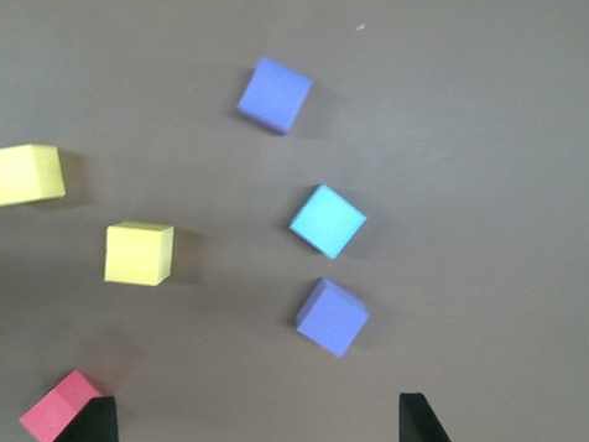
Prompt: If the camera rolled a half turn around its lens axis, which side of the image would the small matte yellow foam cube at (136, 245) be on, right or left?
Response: Right

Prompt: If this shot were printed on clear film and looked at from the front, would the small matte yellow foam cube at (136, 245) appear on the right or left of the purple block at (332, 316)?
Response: Left

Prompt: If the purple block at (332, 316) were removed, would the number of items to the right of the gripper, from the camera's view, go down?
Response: Yes

